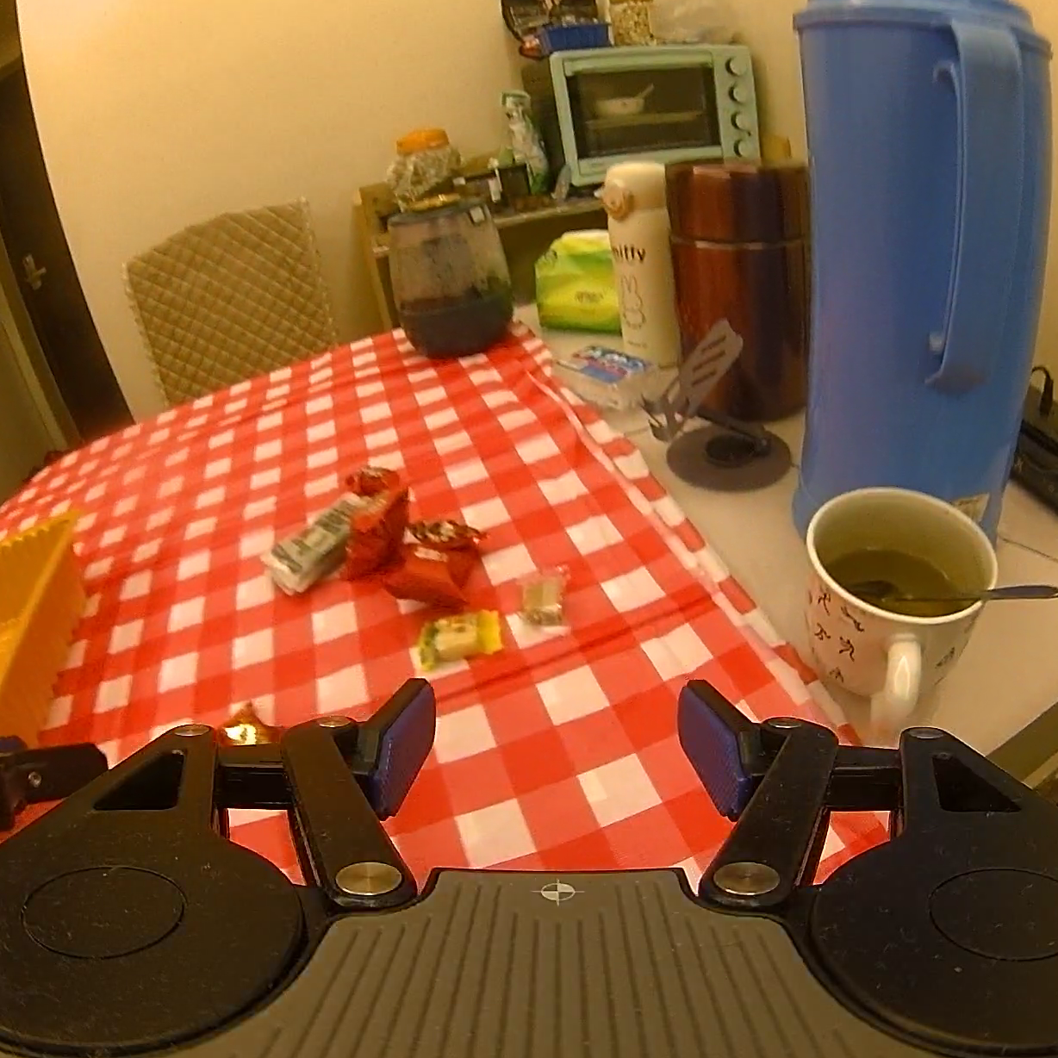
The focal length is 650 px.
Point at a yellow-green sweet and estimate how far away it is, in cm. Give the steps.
Pixel: (462, 637)
Endpoints: (415, 649), (502, 627)
Span in the image = √((502 - 415)² + (649 - 627)²) = 90 px
Actual span ≈ 4.9 cm
Depth = focal length · actual span / span in the image = 650 · 4.9 / 90 = 35.4 cm
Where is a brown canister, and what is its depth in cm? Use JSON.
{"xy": [736, 279], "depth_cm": 42.4}
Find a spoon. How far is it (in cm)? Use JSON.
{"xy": [891, 594], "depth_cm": 27.5}
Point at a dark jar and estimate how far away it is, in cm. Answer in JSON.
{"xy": [451, 283], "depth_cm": 62.4}
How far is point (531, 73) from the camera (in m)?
1.164
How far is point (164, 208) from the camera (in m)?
1.185
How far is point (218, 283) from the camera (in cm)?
115.1
